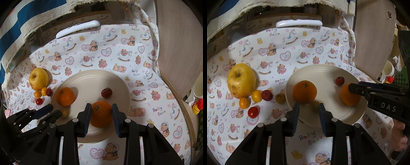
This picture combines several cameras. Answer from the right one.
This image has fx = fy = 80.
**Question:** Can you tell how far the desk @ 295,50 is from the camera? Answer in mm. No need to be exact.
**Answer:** ~229 mm

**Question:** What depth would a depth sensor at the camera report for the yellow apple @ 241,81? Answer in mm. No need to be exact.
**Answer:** ~125 mm

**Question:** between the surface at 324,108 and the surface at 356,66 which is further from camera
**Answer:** the surface at 356,66

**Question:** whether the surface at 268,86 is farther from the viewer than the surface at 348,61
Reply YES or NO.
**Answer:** NO

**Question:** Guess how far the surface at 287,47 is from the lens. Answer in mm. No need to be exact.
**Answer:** ~211 mm

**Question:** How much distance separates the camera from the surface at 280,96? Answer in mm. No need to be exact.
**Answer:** ~156 mm

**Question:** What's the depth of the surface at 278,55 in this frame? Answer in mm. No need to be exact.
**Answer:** ~211 mm

